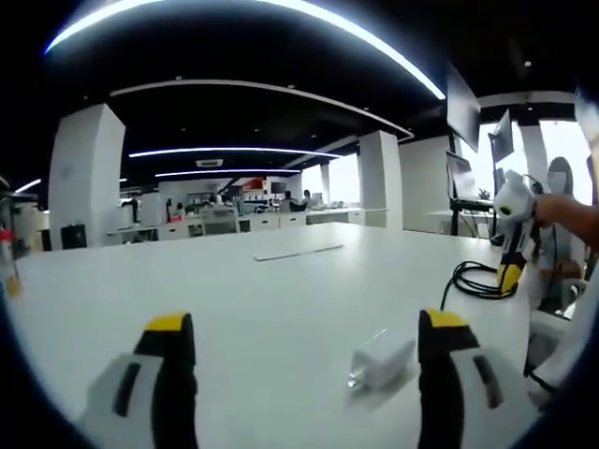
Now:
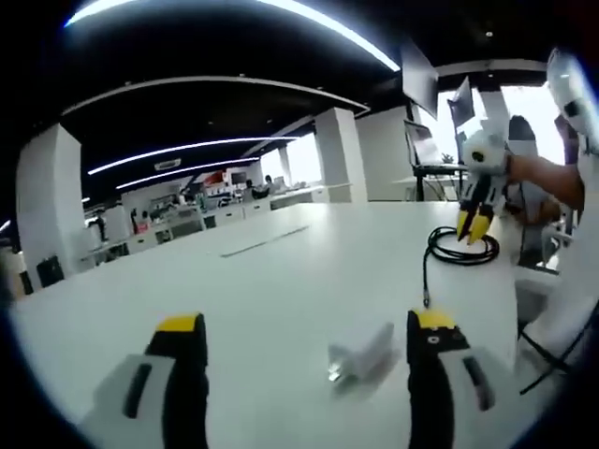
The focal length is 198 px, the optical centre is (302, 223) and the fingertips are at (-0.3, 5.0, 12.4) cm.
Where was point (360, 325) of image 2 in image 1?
[385, 338]
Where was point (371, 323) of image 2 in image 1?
[393, 338]
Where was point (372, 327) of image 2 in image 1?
[394, 343]
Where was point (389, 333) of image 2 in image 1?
[409, 350]
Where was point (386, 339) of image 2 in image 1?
[405, 355]
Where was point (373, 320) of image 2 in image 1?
[395, 335]
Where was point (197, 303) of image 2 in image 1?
[223, 299]
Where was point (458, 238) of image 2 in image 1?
[482, 272]
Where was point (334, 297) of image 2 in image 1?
[361, 314]
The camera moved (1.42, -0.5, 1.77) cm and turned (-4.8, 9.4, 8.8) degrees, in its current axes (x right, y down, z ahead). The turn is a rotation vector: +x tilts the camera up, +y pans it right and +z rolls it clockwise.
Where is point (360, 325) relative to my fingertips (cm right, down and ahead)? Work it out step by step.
In image 1: (385, 338)
Lens distortion: too large to triangulate
Depth by eye ≈ 13.8 cm
Right of the camera ≈ 4.6 cm
Down from the camera ≈ 8.1 cm
Offset = (right, down, depth) − fingertips = (4.6, 8.1, 13.8) − (-0.3, 5.0, 12.4) = (4.9, 3.1, 1.4) cm
If I closed now, would that point be between the fingertips? no
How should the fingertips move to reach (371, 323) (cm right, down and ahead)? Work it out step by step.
In image 1: (393, 338)
Lens distortion: too large to triangulate
Depth by eye ≈ 13.6 cm
Right of the camera ≈ 5.4 cm
Down from the camera ≈ 7.9 cm
Offset = (right, down, depth) − fingertips = (5.4, 7.9, 13.6) − (-0.3, 5.0, 12.4) = (5.7, 2.9, 1.2) cm
If I closed now, would that point be between the fingertips? no
